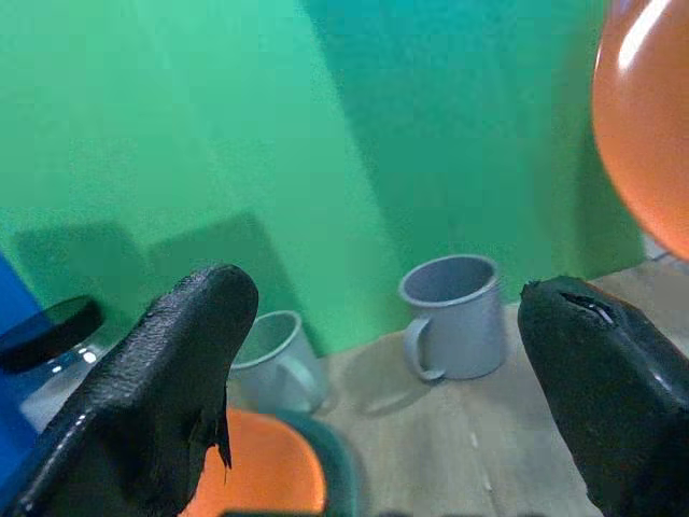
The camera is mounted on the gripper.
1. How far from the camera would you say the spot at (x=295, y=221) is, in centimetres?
42.6 centimetres.
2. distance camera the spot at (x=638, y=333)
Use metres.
Looks like 0.069 metres.
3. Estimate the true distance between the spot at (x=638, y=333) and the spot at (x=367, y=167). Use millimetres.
Somewhere around 349 millimetres.
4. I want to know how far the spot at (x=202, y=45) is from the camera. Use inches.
Looks like 14.5 inches.
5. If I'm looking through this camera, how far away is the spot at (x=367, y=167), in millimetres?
Approximately 404 millimetres.
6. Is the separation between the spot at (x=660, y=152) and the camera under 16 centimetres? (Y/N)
N
